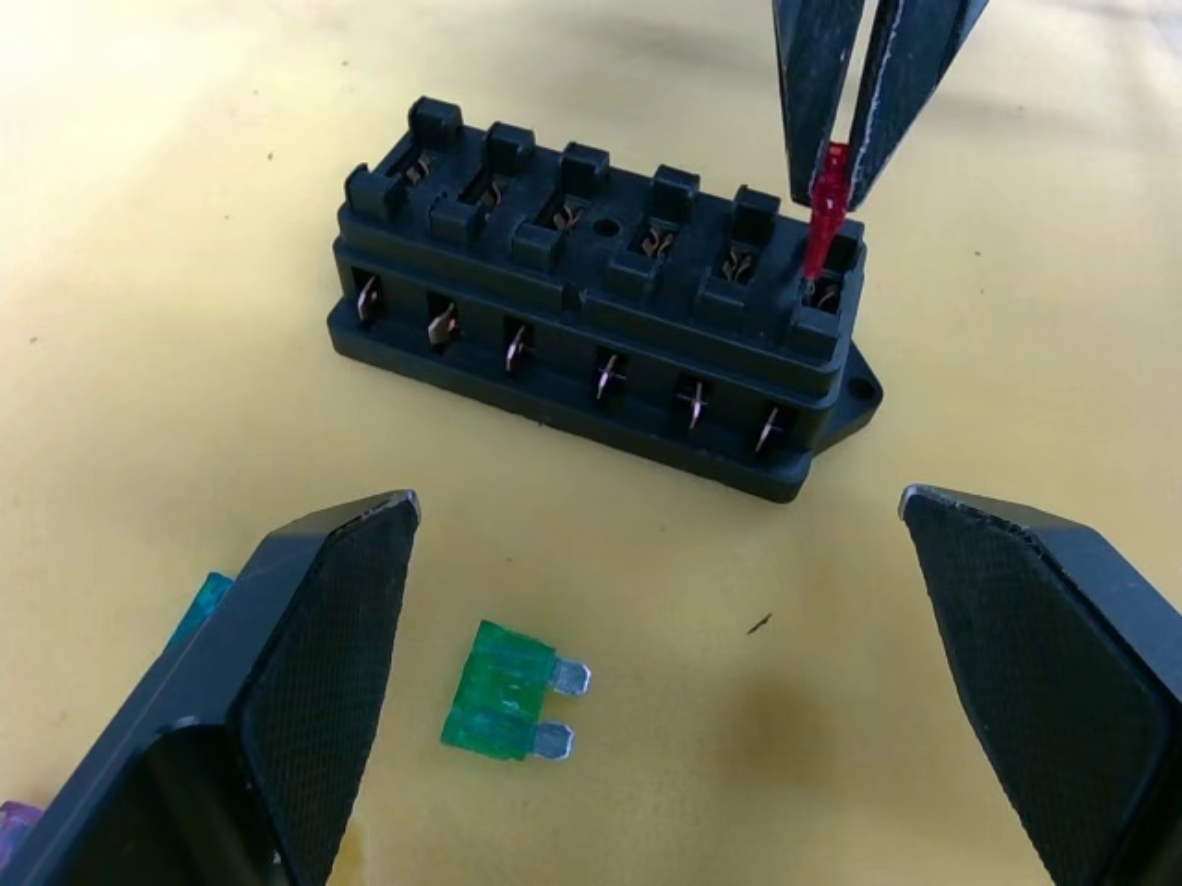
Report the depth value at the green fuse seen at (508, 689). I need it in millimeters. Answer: About 108 millimeters from the camera.
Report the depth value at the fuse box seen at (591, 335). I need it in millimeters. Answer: About 129 millimeters from the camera.
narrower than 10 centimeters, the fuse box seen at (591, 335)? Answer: Yes.
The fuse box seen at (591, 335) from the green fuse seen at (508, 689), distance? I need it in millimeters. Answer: ~61 millimeters
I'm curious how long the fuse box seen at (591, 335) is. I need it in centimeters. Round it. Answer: It comes to about 11 centimeters.
